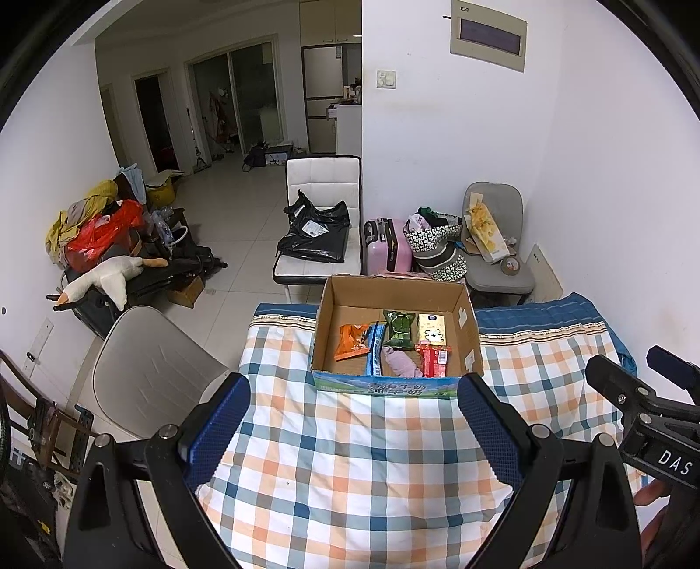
How much farther into the scene does the pink suitcase @ <388, 247> lie than the lilac soft cloth @ <400, 362>?
=> 710 mm
How far from the camera would you say the grey chair @ <509, 208> is?
=> 1231 mm
Could you estimate how far the blue packet @ <374, 350> is from the camera?
=> 575 mm
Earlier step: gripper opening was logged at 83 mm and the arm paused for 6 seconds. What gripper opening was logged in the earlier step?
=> The gripper opening was logged at 83 mm.
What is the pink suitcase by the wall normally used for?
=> It is normally used for carrying clothes and belongings when travelling.
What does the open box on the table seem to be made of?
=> Corrugated cardboard
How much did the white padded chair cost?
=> The photo can't show what the chair cost, so I can't tell.
Depth reading at the open cardboard box @ <470, 331>?
=> 549 mm
